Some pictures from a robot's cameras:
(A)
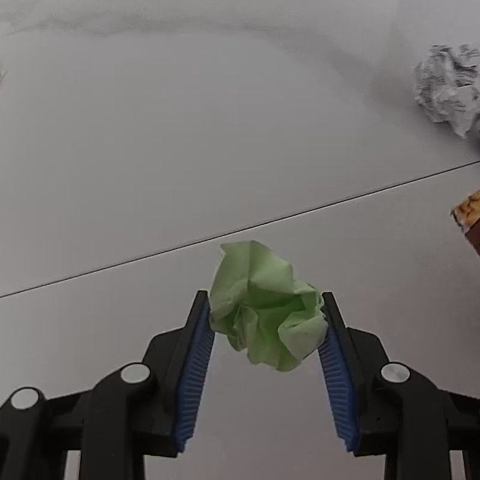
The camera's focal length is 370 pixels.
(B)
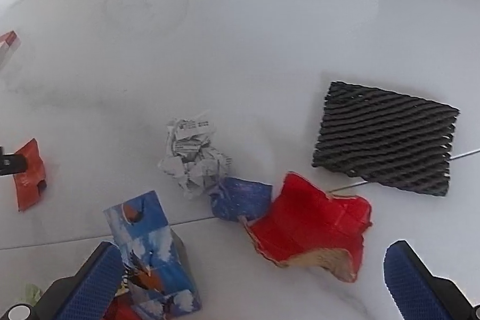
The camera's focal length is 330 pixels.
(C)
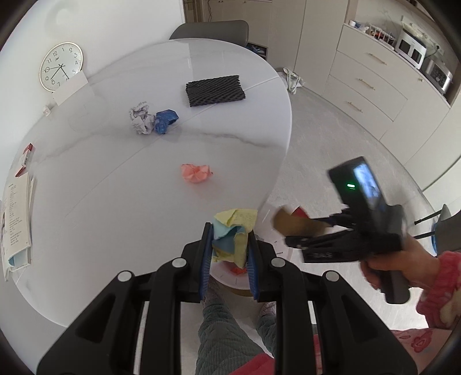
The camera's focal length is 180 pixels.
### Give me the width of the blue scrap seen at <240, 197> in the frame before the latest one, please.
Around 3.3 centimetres

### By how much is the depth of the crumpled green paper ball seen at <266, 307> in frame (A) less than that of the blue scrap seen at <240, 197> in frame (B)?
14.2 centimetres

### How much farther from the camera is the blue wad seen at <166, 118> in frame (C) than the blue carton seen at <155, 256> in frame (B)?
6.2 centimetres

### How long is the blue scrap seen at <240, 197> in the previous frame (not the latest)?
Around 5.0 centimetres

